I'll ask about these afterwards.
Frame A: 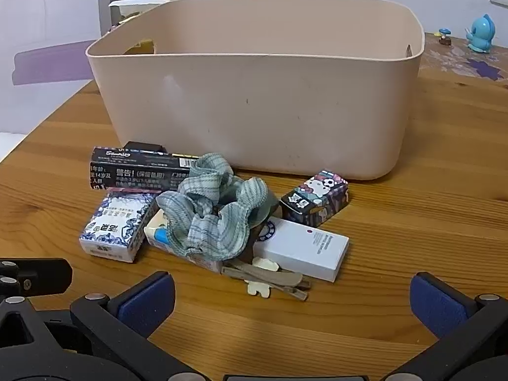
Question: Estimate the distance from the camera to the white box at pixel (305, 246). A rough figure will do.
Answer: About 0.25m

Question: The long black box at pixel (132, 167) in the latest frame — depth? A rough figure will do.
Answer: About 0.26m

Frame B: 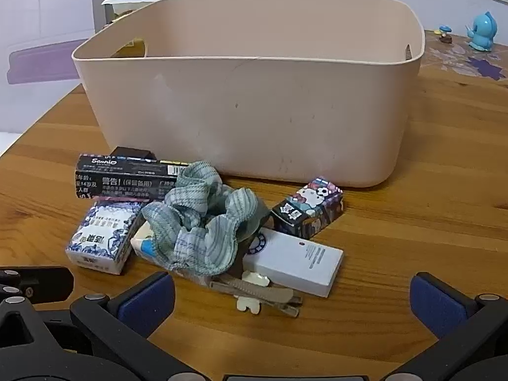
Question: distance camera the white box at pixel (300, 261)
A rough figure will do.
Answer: About 0.23m

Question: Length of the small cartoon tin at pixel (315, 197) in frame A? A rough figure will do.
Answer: About 0.05m

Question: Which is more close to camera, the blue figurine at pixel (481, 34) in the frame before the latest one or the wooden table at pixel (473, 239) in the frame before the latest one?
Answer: The wooden table

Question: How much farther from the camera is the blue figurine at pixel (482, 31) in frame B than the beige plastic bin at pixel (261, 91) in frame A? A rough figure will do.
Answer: 0.28m

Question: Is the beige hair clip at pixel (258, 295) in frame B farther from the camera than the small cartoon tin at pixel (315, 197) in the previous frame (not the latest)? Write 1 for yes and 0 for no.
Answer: 0

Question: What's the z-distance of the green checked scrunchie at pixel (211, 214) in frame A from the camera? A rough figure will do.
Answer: About 0.24m

